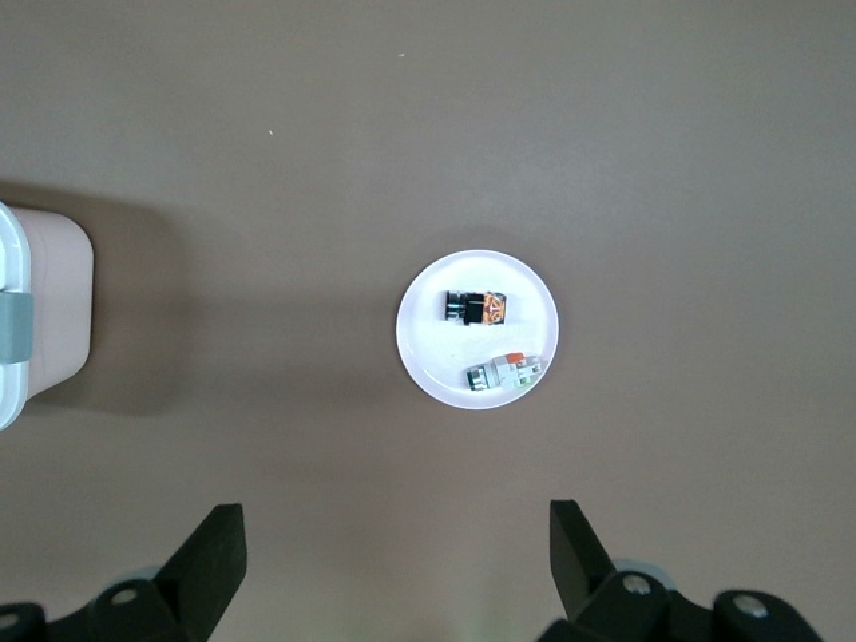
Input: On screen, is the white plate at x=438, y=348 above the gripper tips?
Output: Yes.
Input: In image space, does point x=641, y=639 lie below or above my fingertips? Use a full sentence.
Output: Point x=641, y=639 appears below the fingertips in the photo.
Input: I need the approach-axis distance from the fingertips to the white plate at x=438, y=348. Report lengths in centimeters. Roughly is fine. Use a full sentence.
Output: The forward offset of the white plate at x=438, y=348 from the gripper's fingertips along the gripper's axis is 45 cm.
